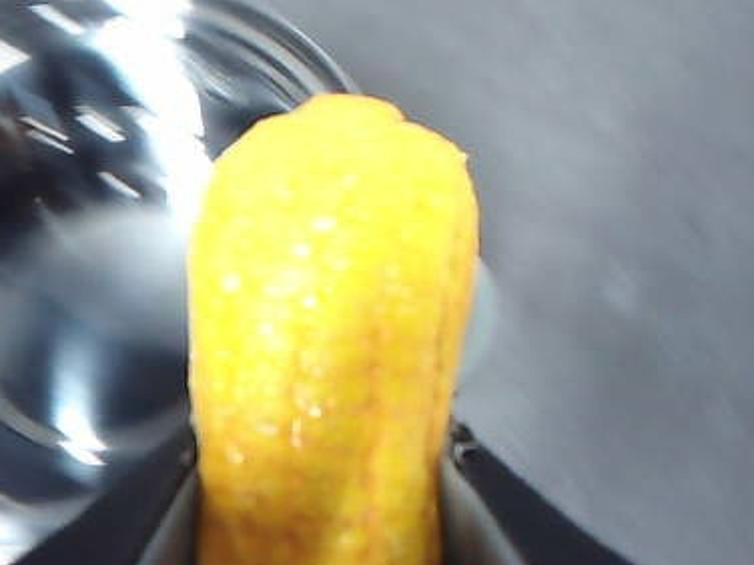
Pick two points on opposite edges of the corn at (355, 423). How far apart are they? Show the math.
Actual size ~ 3.0 cm
Opposite edges: (196, 422), (446, 424)
Apparent size = sqrt((446 - 196)**2 + (424 - 422)**2) = 250 px
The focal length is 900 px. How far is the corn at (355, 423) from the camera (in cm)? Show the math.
Distance from the camera = focal length * actual size / apparent size = 900 * 3.0 / 250 = 10.8 cm
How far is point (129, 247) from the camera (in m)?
0.429
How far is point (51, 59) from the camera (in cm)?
38.2
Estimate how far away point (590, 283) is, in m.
0.469
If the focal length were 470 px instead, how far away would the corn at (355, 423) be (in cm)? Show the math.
Distance from the camera = focal length * actual size / apparent size = 470 * 3.0 / 250 = 5.6 cm
